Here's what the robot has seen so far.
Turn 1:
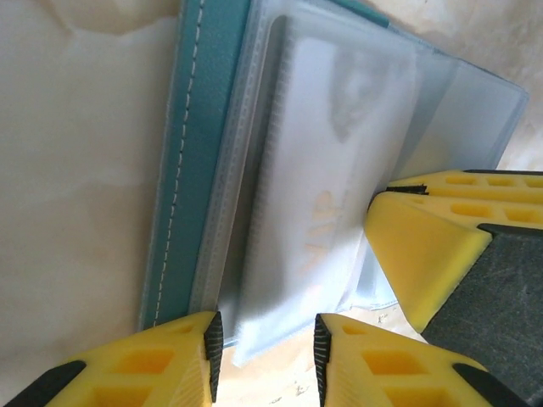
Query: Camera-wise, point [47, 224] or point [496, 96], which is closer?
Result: point [47, 224]
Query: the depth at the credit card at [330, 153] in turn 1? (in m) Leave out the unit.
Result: 0.089
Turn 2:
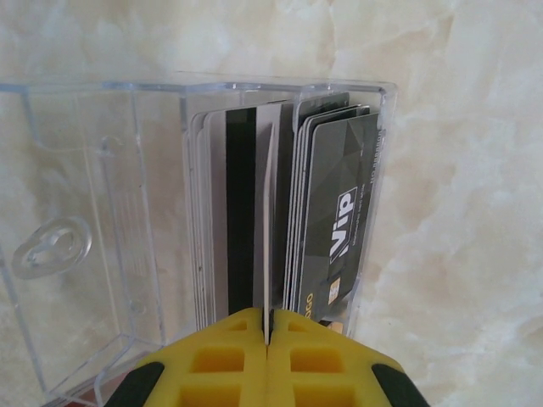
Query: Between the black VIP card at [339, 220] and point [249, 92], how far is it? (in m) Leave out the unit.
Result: 0.071
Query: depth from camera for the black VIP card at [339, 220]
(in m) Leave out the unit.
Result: 0.128
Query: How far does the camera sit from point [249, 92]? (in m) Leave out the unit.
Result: 0.152
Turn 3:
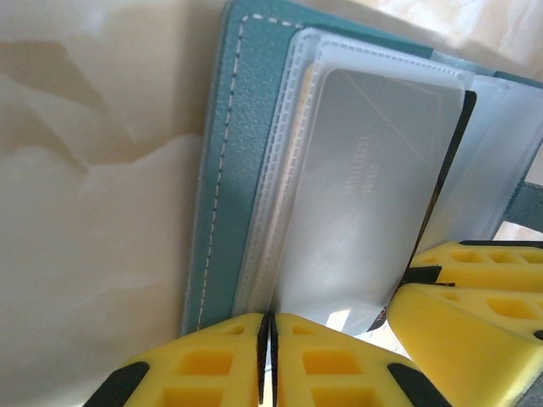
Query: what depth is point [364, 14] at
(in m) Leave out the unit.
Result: 0.076
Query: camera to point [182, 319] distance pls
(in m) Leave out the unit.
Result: 0.083
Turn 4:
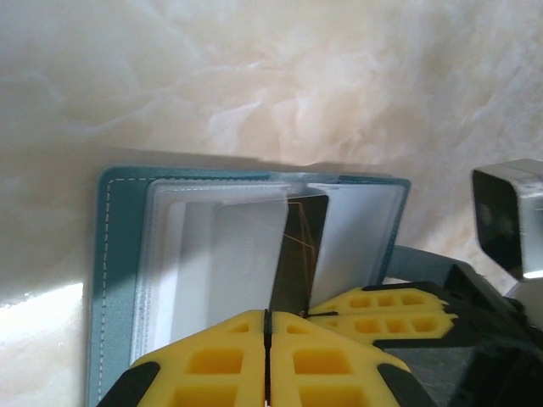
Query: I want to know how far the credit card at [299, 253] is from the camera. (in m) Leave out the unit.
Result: 0.142
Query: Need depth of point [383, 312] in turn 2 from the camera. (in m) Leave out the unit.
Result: 0.176
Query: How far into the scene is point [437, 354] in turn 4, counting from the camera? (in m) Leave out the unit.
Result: 0.122
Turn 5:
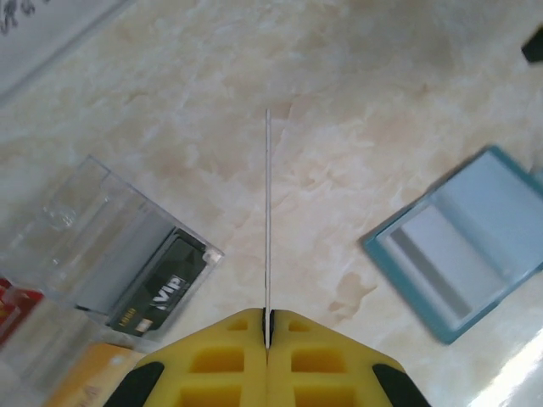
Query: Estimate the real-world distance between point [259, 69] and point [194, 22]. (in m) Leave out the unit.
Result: 0.109
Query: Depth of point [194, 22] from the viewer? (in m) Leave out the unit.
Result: 0.396
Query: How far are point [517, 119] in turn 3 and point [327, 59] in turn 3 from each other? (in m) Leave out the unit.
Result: 0.096
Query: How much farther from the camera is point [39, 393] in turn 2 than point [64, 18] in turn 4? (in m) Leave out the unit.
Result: 0.244
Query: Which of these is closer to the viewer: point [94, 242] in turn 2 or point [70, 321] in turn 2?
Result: point [94, 242] in turn 2
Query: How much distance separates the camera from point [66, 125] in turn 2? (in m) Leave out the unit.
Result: 0.189
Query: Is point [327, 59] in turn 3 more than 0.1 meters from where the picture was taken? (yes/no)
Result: no
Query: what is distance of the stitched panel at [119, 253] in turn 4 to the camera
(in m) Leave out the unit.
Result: 0.096
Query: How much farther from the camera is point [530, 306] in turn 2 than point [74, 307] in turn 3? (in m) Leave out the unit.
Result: 0.084
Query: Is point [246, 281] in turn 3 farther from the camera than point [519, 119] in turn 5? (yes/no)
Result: no
